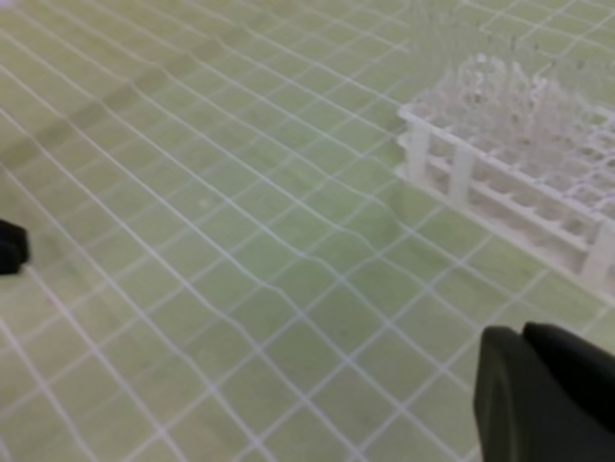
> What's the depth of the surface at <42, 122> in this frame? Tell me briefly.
Its depth is about 0.600 m.
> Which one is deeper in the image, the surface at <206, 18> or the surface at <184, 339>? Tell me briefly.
The surface at <206, 18> is further away.
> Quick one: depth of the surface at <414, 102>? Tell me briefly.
I'd say 0.456 m.
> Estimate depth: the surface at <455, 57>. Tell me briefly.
It's about 0.599 m away.
